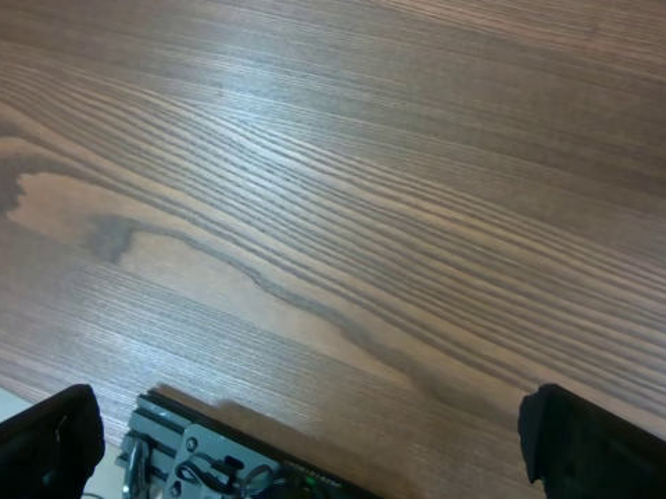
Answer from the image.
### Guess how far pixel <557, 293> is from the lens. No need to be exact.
32 cm from the camera.

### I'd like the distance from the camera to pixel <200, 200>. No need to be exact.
Maybe 37 cm.

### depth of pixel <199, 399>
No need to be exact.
About 36 cm.

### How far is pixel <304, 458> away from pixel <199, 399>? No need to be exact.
Straight line: 10 cm.

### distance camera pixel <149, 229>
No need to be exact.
Close to 37 cm.

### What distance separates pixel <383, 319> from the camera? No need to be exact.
Somewhere near 34 cm.

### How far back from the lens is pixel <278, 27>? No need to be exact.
Approximately 37 cm.

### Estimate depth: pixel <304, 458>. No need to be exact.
Depth: 34 cm.

